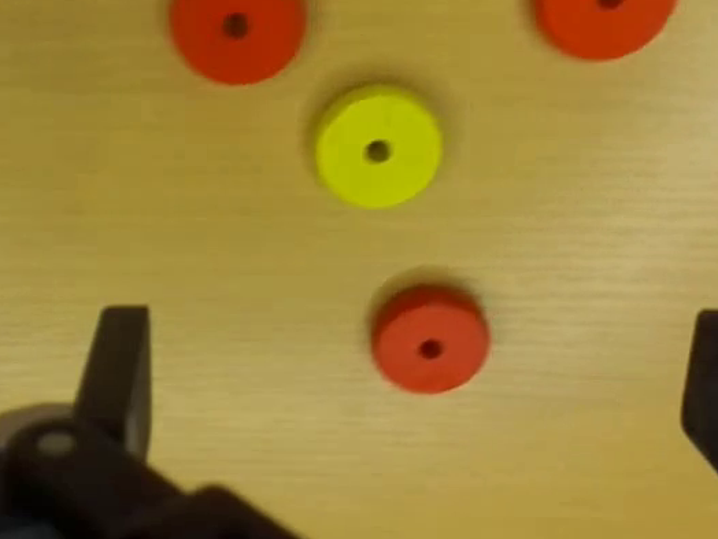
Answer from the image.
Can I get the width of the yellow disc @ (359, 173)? 3.6cm.
